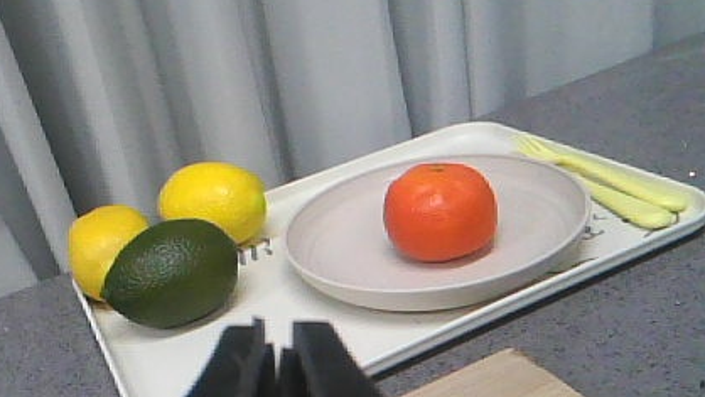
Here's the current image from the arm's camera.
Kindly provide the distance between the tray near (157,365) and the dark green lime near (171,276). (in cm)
about 5.3 centimetres
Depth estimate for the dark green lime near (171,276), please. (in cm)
about 49.5 centimetres
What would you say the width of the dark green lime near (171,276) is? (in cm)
about 7.9 centimetres
